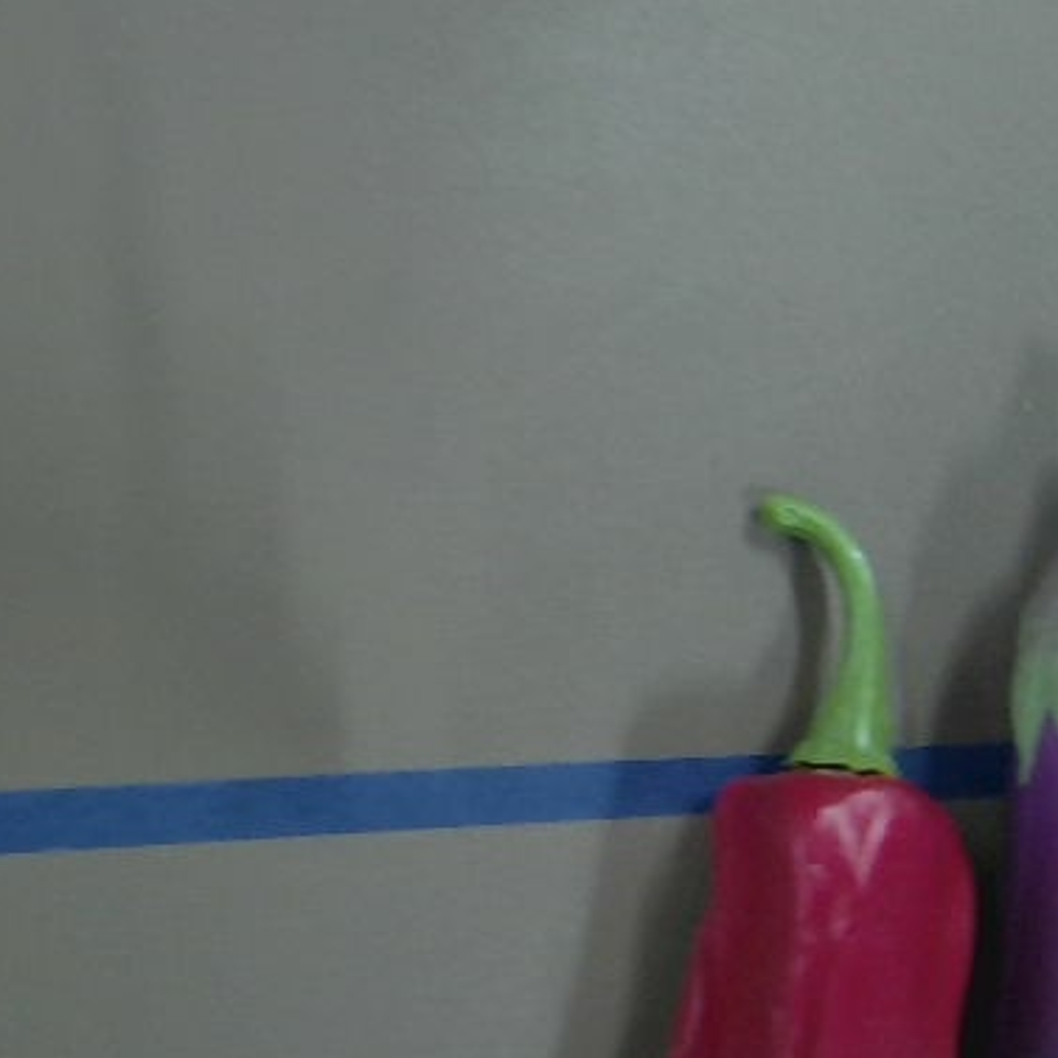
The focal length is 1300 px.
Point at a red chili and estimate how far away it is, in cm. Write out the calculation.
Location: (823, 1006)
Endpoints: (713, 814), (967, 862)
Span in the image = √((967 − 713)² + (862 − 814)²) = 258 px
True span ≈ 4.1 cm
Depth = focal length × true span / span in the image = 1300 × 4.1 / 258 = 20.7 cm
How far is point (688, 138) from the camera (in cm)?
24.4
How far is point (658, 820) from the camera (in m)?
0.23
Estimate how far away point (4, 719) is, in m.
0.21
